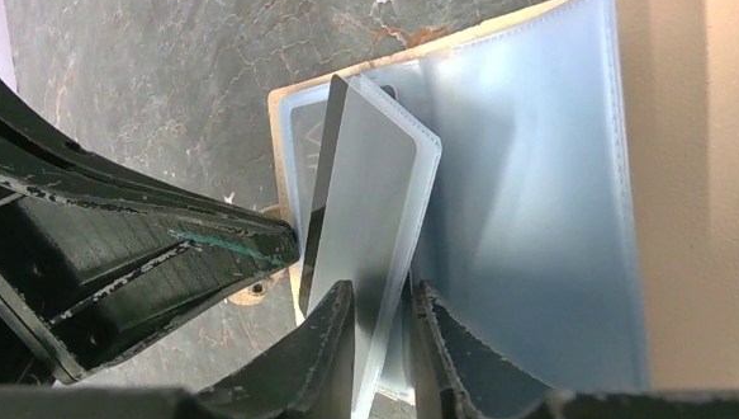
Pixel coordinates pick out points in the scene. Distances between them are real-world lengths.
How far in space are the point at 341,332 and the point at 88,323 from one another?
0.118 m

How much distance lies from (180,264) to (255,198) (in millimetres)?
56

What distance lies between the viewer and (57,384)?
0.593 feet

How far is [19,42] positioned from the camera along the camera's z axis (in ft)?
1.869

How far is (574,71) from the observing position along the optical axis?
0.110m

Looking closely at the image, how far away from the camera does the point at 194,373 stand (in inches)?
12.47

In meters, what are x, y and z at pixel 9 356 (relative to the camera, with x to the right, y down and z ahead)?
(-0.110, 0.045, 0.169)

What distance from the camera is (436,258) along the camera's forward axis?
14.6cm

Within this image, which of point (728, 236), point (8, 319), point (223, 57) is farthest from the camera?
point (223, 57)

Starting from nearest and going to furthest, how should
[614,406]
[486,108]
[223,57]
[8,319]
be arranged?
1. [614,406]
2. [486,108]
3. [8,319]
4. [223,57]

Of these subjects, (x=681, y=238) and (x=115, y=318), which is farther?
(x=115, y=318)

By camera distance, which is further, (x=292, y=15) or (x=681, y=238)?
(x=292, y=15)

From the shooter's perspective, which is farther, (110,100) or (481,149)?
(110,100)

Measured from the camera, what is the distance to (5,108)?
0.586 ft

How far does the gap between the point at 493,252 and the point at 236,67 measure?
14.9 centimetres

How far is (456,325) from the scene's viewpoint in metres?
0.107

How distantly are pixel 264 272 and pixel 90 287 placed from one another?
56mm

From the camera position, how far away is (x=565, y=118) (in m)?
0.112

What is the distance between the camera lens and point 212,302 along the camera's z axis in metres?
0.191

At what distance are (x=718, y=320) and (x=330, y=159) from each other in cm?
10.9

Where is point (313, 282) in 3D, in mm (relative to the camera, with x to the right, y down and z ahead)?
(-19, 25, 184)

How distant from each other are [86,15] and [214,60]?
0.197 metres

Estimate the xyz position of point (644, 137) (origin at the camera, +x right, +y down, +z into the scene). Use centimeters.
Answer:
(5.4, -1.4, 10.6)
